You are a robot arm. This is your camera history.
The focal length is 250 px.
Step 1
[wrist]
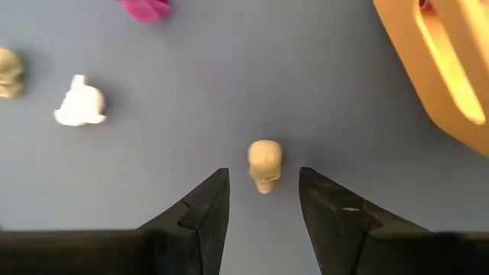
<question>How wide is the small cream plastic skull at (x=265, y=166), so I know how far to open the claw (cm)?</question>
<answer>~1.3 centimetres</answer>
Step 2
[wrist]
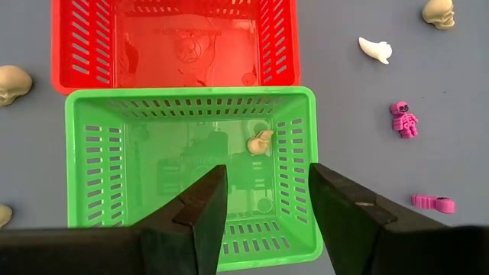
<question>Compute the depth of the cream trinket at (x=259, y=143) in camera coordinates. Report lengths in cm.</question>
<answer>~20.1 centimetres</answer>
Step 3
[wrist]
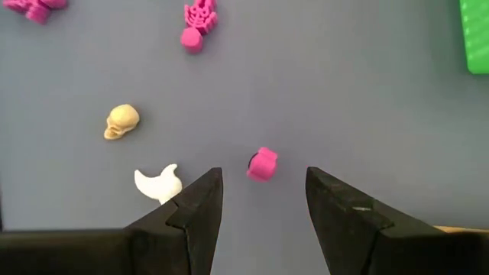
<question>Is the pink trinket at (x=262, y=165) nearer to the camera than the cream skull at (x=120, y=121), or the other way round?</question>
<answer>the pink trinket</answer>
